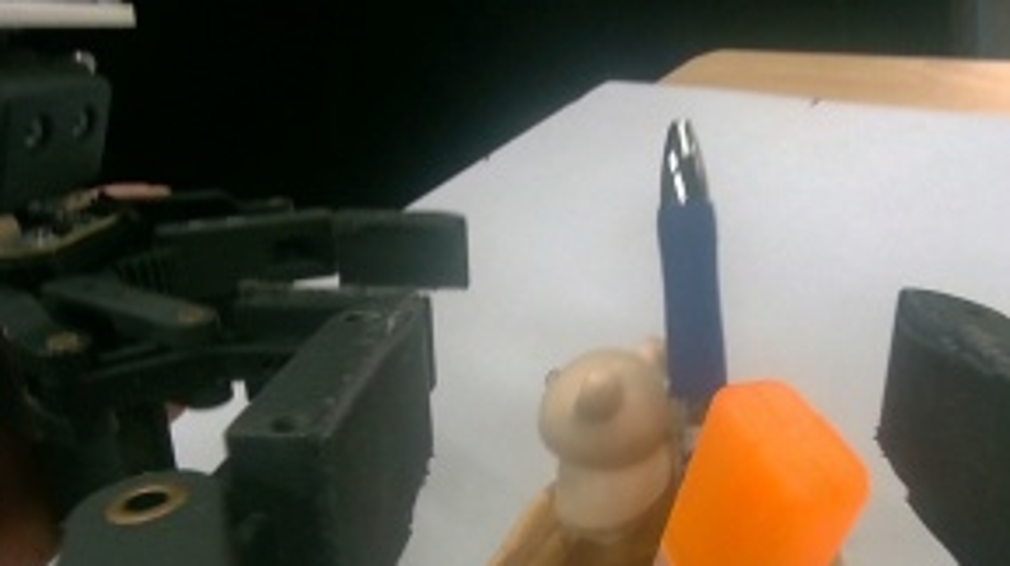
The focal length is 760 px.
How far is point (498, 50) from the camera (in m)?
0.96
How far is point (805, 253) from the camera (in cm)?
33.8
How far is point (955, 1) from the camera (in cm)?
138.6
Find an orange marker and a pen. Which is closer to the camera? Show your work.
Orange marker: pixel (735, 543), depth ≈ 11.9 cm
Pen: pixel (690, 281), depth ≈ 14.7 cm
Compare the depths: 11.9 < 14.7
Answer: orange marker
